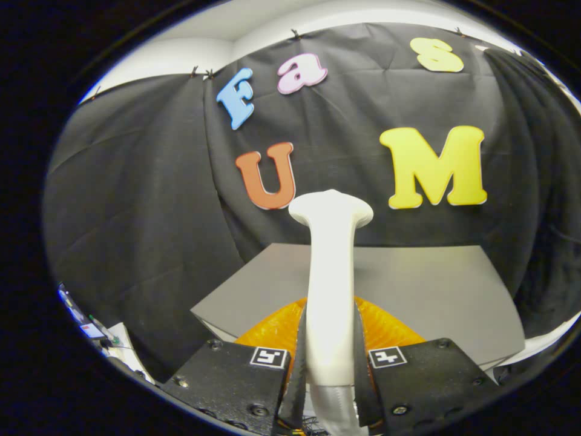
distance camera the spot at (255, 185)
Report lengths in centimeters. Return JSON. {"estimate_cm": 84.4}
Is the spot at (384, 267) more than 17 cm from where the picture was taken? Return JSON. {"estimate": true}
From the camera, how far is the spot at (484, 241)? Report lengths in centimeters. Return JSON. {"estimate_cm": 45.2}
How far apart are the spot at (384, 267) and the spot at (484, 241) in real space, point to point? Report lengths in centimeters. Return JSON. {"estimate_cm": 56.6}
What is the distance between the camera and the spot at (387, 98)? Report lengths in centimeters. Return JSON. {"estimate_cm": 47.9}
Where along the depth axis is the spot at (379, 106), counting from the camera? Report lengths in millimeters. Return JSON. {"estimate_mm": 507}
